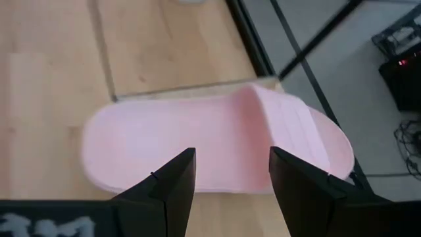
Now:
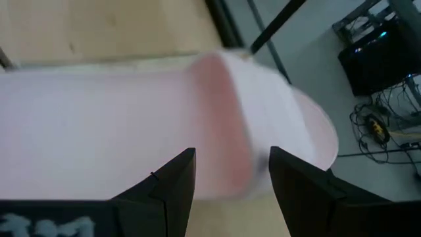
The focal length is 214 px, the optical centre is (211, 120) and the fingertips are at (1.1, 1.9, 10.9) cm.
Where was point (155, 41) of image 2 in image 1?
[201, 72]
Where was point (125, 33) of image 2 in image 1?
[180, 67]
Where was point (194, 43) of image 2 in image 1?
[231, 73]
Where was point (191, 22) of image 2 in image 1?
[229, 55]
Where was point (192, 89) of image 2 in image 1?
[230, 113]
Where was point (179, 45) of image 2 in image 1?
[220, 75]
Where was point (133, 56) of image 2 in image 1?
[185, 85]
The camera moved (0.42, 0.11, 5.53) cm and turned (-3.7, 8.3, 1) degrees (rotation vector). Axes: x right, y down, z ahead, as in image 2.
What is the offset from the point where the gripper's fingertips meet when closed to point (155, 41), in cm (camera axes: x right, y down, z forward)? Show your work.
Match in image 1: (201, 72)
Lens distortion: small
Corrected for the turn = (201, 72) rotated by (3.7, -8.3, -1) degrees = (168, 57)
Parallax in y = 57 - 41 = 16 px
Pixels from centre = 57 - 120 = -63 px
Depth = (focal length * move down - pixels from centre * move ahead) / parallax = (214 * 0.11 - (-63) * 5.53) / 16 = (23.54 - (-348.39)) / 16 = 371.93 / 16 = 23.2 cm
Right of the camera = (x - centre x) * depth / focal length = (155 - 211) * 23.2 / 214 = -6.1 cm
Down from the camera = (y - centre y) * depth / focal length = (41 - 120) * 23.2 / 214 = -8.6 cm
Offset = (right, down, depth) - fingertips = (-6.1, -8.6, 23.2) - (1.1, 1.9, 10.9) = (-7.2, -10.5, 12.3) cm
If I closed now, would that point be between the fingertips? no
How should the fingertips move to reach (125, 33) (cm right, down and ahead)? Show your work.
Match in image 1: (180, 67)
Lens distortion: small
Corrected for the turn = (180, 67) rotated by (3.7, -8.3, -1) degrees = (145, 51)
Parallax in x = 145 - 125 = 20 px
Pixels from centre = 145 - 211 = -66 px
Depth = (focal length * move right - pixels from centre * move ahead) / parallax = (214 * 0.42 - (-66) * 5.53) / 20 = (89.88 - (-364.98)) / 20 = 454.86 / 20 = 22.7 cm
Right of the camera = (x - centre x) * depth / focal length = (125 - 211) * 22.7 / 214 = -9.1 cm
Down from the camera = (y - centre y) * depth / focal length = (33 - 120) * 22.7 / 214 = -9.2 cm
Offset = (right, down, depth) - fingertips = (-9.1, -9.2, 22.7) - (1.1, 1.9, 10.9) = (-10.2, -11.1, 11.8) cm
If I closed now, would that point be between the fingertips? no
